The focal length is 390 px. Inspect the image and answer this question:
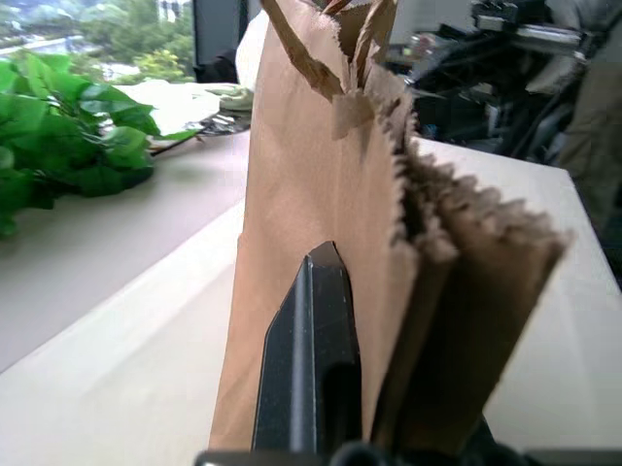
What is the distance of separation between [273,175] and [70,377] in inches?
6.34

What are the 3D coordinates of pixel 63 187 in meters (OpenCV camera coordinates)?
(-0.240, -0.045, 0.372)

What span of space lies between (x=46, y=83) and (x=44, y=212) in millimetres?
135

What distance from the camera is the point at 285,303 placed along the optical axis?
7.3 cm

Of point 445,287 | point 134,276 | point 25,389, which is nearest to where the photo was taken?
point 445,287

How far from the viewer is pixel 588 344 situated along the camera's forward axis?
0.262 m

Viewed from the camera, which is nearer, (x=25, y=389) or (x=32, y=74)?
(x=25, y=389)

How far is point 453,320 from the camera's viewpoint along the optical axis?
0.054 m

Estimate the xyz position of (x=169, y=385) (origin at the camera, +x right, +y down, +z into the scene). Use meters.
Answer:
(-0.076, 0.082, 0.207)

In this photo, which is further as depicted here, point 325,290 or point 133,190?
point 133,190

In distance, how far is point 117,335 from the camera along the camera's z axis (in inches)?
9.11

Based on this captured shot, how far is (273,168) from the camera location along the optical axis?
0.480 feet

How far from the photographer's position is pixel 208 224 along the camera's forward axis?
14.01 inches

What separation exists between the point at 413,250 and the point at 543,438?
0.210 m

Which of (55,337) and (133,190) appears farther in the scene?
(133,190)

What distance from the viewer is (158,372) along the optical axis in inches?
8.41

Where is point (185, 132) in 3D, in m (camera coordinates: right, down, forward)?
(-0.160, -0.130, 0.491)

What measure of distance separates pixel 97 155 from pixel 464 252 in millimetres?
405

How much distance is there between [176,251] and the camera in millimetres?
314

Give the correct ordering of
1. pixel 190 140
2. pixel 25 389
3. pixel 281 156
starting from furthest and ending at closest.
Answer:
pixel 190 140
pixel 25 389
pixel 281 156

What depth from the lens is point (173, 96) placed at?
0.612 m

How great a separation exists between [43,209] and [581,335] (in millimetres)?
452

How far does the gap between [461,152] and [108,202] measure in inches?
19.00
